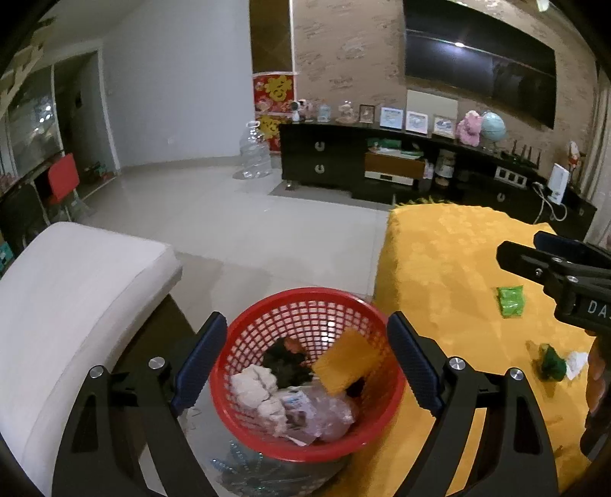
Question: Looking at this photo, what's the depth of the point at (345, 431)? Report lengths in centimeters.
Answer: 23.0 cm

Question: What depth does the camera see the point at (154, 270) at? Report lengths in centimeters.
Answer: 34.5 cm

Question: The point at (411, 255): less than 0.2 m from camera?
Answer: no

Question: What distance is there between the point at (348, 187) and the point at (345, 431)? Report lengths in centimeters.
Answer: 129.4 cm

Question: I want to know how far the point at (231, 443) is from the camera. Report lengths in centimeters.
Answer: 27.7 cm

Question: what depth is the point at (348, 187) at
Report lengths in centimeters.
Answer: 134.9 cm

